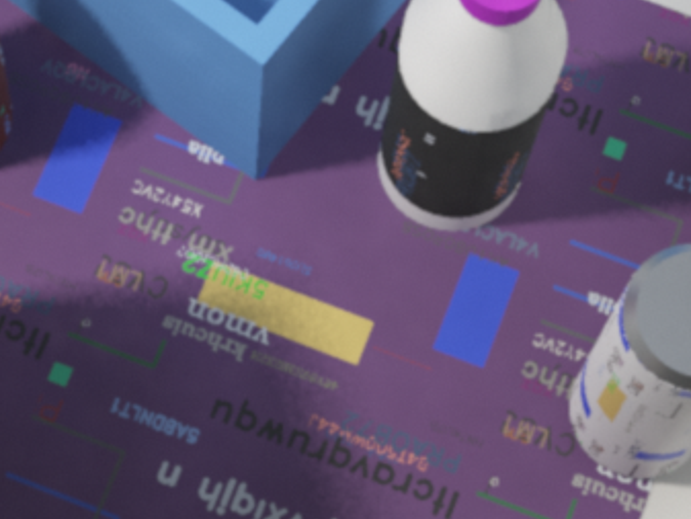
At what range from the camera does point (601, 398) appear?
2.964 feet

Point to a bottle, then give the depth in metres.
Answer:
(472, 83), 0.859 metres

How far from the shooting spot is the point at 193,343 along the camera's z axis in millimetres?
968

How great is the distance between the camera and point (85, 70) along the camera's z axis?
1002 mm

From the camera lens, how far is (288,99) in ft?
3.112

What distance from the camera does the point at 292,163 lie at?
3.263ft

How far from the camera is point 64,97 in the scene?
3.274 feet

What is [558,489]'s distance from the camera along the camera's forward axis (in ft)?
3.145
